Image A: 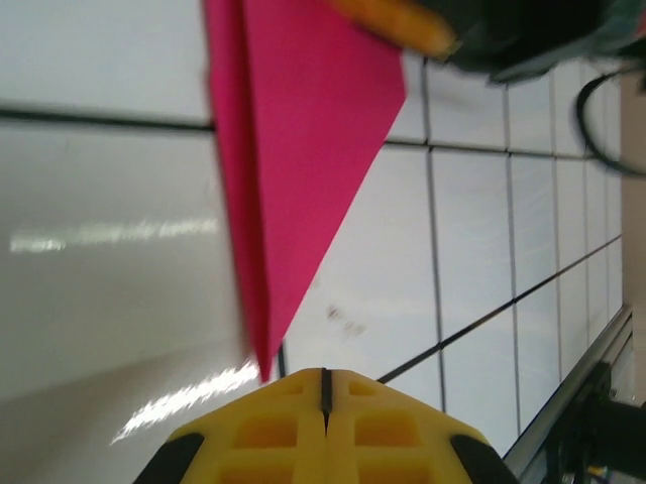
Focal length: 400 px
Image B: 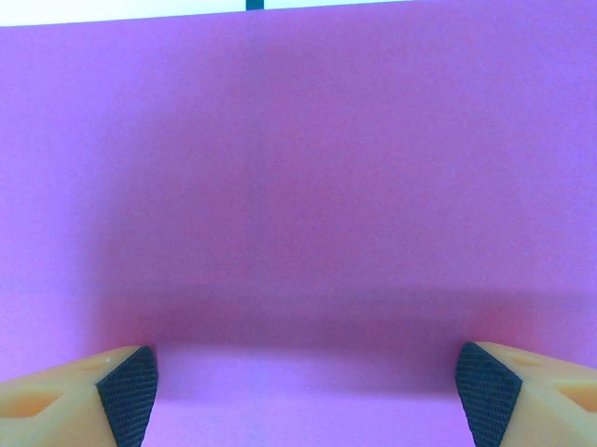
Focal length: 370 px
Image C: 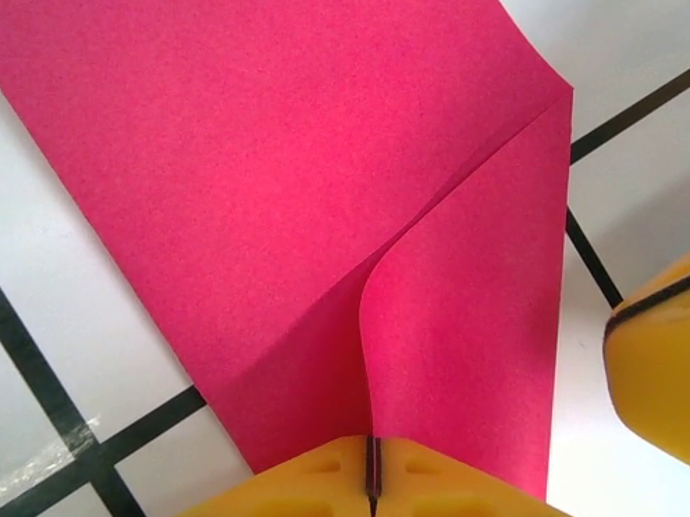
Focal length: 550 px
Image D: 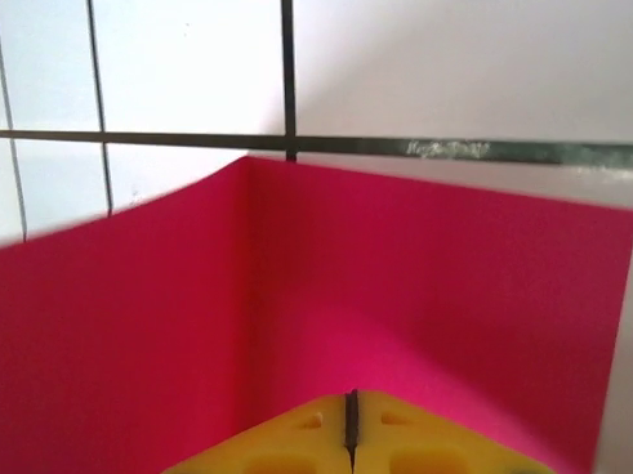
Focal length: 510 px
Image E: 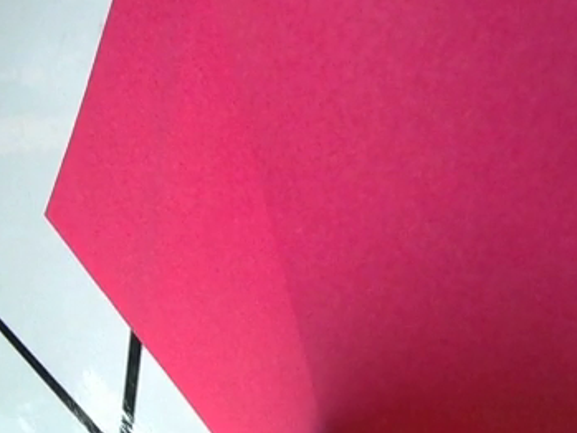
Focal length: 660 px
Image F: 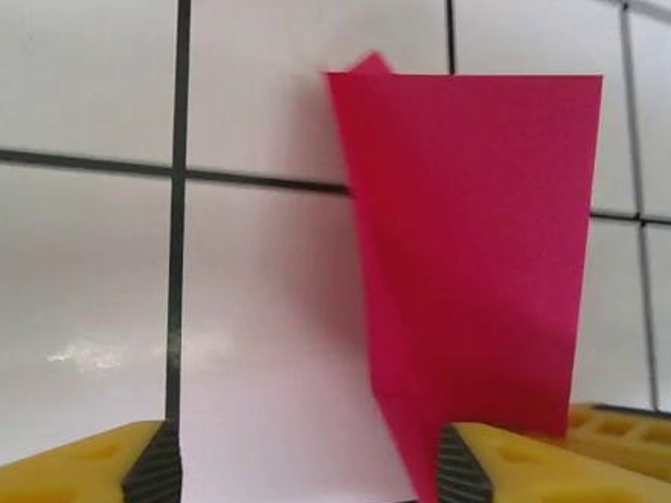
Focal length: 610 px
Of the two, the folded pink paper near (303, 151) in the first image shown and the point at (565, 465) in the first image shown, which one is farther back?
The point at (565, 465) in the first image shown

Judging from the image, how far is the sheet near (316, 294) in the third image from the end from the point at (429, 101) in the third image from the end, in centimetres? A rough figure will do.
5 cm

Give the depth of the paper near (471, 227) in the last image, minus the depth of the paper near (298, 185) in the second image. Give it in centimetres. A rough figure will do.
6 cm

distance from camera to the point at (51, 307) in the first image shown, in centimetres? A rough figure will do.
9 cm

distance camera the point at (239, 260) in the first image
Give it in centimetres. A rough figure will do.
12 cm

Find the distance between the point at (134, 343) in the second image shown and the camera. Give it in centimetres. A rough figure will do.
10 cm

